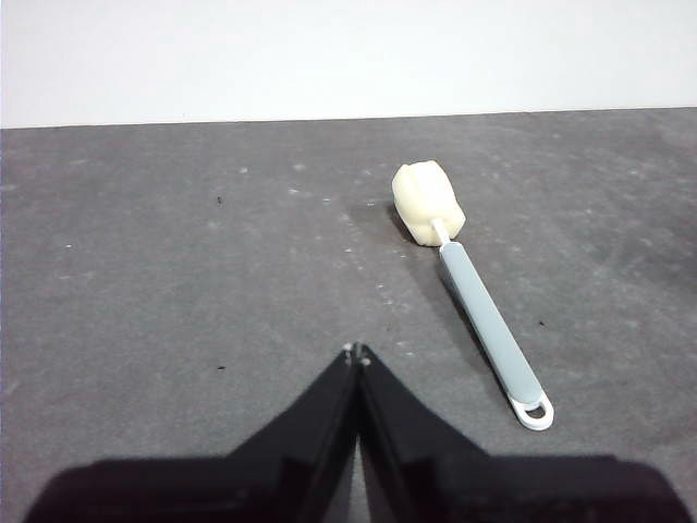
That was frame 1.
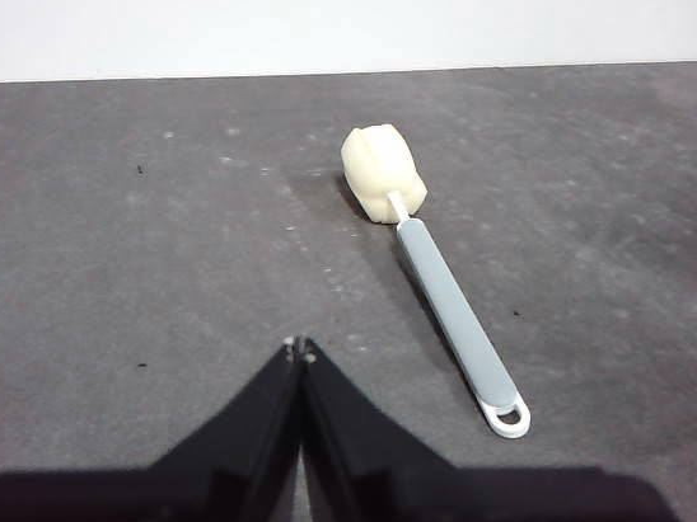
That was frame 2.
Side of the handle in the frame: right.
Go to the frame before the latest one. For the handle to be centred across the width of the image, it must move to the left.
